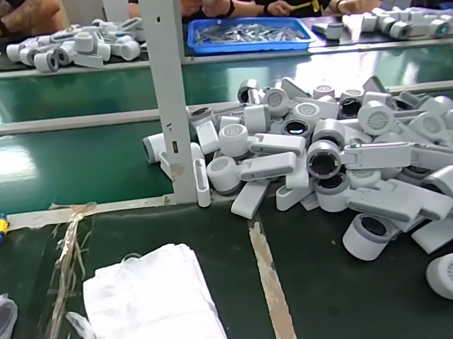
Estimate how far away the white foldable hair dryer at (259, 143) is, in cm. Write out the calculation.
Opposite edges: (218, 140), (305, 140)
True size ≈ 17.1 cm
Size in the image = 305 − 218 = 87 px
Focal length ≈ 320 px
Distance = focal length × true size / size in the image = 320 × 17.1 / 87 = 62.9 cm
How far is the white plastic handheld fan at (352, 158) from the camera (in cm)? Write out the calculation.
Opposite edges: (306, 159), (410, 159)
True size ≈ 17.9 cm
Size in the image = 410 − 306 = 104 px
Distance = focal length × true size / size in the image = 320 × 17.9 / 104 = 55.1 cm
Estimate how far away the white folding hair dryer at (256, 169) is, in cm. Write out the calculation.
Opposite edges: (209, 179), (293, 153)
True size ≈ 16.5 cm
Size in the image = √((293 − 209)² + (179 − 153)²) = 88 px
Distance = focal length × true size / size in the image = 320 × 16.5 / 88 = 60.0 cm
